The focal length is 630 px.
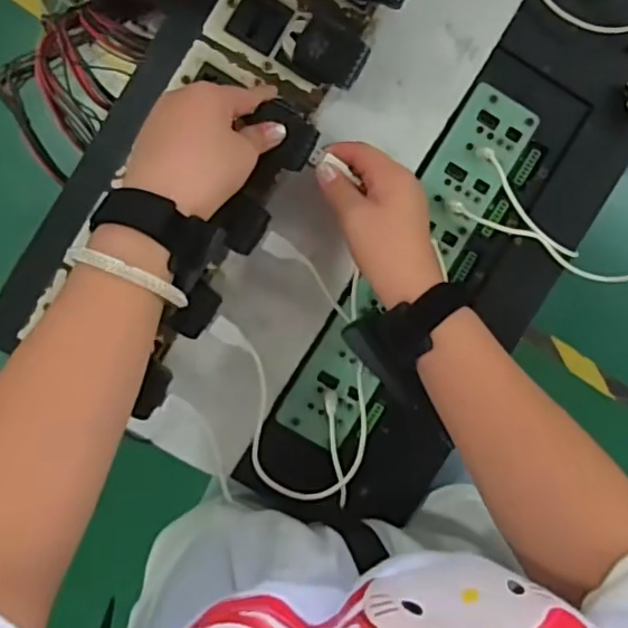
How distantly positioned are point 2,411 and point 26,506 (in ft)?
0.150

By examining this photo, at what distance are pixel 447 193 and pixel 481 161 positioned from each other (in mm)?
38

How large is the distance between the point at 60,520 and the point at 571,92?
45.8 centimetres

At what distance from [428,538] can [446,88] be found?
1.129 feet

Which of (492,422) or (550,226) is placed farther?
(550,226)

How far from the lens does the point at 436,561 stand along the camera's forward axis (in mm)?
356

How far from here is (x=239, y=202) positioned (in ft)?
1.434

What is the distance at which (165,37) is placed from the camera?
1.525 ft

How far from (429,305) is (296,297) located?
0.458 feet

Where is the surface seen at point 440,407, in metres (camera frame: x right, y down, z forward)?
(0.082, 0.056, 0.414)

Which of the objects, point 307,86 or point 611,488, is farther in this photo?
point 307,86

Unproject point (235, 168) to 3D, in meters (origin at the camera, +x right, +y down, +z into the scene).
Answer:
(-0.048, -0.091, 0.378)

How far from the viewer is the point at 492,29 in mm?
453

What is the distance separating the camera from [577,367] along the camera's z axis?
1.276 m

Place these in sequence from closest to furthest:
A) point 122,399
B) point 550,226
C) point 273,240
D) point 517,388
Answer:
point 122,399 → point 517,388 → point 273,240 → point 550,226

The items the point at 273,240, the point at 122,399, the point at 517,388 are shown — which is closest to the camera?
the point at 122,399

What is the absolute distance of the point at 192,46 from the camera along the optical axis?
1.523 feet

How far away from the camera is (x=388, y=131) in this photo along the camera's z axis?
1.538ft

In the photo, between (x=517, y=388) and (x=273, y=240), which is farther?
(x=273, y=240)

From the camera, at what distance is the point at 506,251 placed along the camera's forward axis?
1.659 feet

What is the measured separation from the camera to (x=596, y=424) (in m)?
1.291

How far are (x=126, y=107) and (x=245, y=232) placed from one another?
143 millimetres

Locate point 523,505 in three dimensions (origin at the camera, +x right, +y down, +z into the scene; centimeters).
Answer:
(12.4, 10.8, 38.6)
